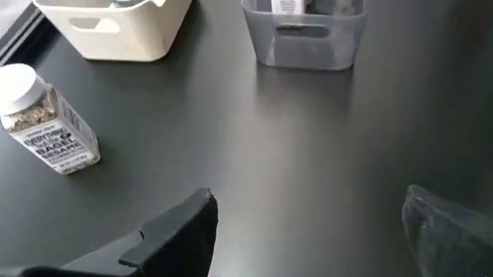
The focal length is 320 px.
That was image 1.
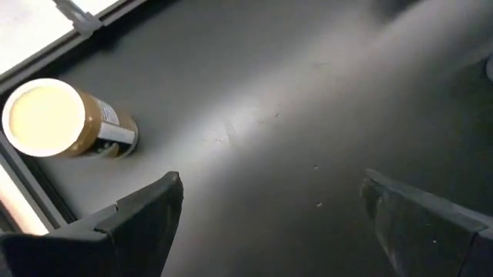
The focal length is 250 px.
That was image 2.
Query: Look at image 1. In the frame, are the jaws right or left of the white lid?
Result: right
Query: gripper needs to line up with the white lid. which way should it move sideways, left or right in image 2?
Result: left
